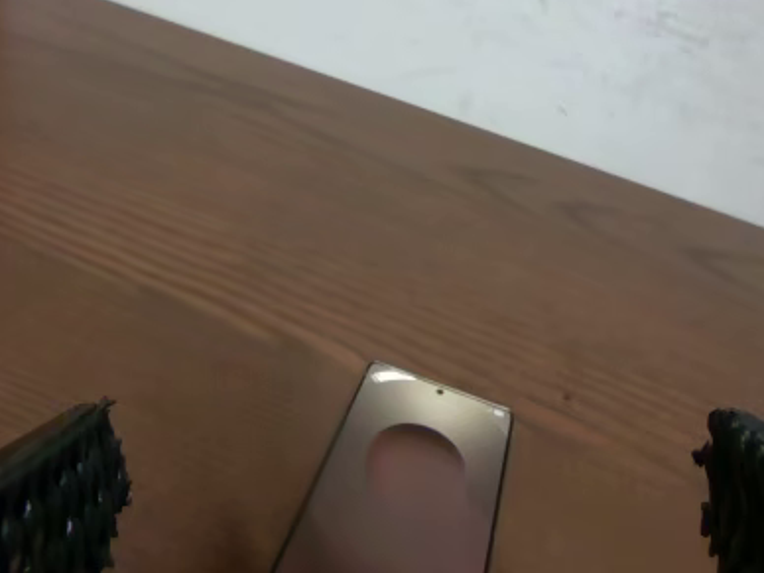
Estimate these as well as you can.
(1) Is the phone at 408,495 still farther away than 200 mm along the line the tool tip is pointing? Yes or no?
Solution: no
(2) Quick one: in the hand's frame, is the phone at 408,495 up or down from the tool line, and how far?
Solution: 149 mm down
